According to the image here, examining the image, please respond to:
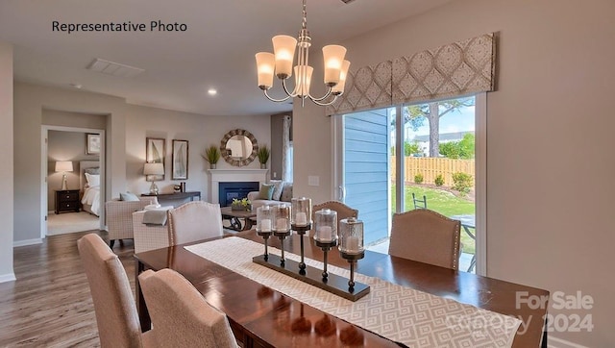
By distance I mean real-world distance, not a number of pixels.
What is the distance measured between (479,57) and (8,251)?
4.98 metres

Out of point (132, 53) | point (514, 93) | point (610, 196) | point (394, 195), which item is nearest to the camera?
point (610, 196)

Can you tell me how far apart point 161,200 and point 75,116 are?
223 centimetres

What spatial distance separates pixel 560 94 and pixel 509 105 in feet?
0.91

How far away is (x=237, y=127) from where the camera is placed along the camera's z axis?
25.6ft

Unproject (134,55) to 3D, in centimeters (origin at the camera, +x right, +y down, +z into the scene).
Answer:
(-206, -141, 355)

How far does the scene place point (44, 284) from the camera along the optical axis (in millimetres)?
3176

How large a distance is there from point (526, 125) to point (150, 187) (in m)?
6.84

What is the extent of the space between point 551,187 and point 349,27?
2.12 metres

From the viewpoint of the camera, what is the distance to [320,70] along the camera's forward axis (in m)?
3.35

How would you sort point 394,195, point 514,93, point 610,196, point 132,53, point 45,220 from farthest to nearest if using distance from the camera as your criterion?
point 45,220 > point 132,53 > point 394,195 > point 514,93 > point 610,196

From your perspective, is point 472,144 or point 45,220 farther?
point 45,220

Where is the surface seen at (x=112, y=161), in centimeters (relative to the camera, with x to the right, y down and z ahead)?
(-366, -23, 562)

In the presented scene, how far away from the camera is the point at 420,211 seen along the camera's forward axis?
1.81m

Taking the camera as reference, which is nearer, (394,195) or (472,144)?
(472,144)

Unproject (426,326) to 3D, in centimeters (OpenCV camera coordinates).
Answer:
(39, 50, 99)

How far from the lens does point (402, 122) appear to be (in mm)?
2814

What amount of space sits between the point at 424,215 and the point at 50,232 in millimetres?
6808

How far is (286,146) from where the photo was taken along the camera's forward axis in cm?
724

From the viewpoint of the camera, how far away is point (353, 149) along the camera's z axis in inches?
127

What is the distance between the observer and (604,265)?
180cm

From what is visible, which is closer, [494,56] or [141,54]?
[494,56]

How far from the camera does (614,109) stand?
1.77 metres
